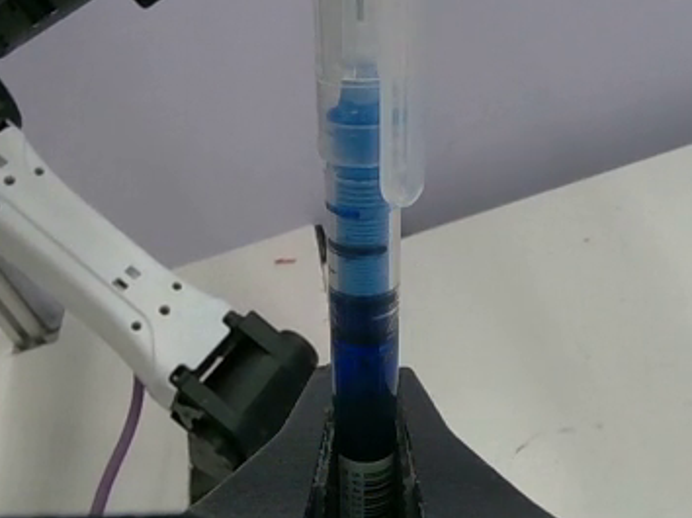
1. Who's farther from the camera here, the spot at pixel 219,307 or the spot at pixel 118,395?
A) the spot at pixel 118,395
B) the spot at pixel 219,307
A) the spot at pixel 118,395
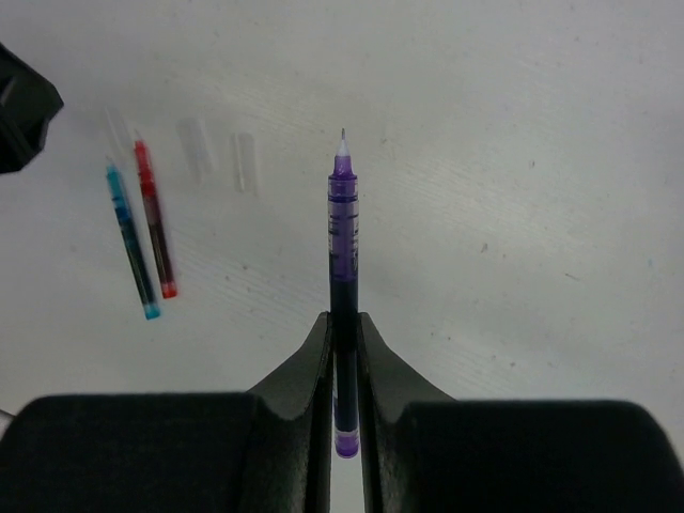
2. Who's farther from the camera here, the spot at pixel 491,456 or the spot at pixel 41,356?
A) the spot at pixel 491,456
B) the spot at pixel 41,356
B) the spot at pixel 41,356
